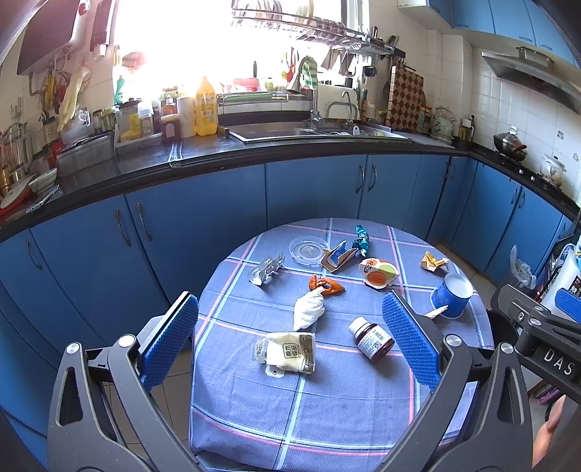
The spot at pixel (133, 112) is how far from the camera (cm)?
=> The depth is 60.9 centimetres.
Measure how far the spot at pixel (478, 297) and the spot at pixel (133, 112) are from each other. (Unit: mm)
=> Straight line: 1215 millimetres.
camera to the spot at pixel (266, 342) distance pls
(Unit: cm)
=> I'd estimate 29.2 centimetres.
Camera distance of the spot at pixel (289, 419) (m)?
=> It's about 0.211 metres away.
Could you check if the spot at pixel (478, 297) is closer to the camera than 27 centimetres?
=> no
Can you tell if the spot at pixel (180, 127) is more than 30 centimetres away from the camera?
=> yes
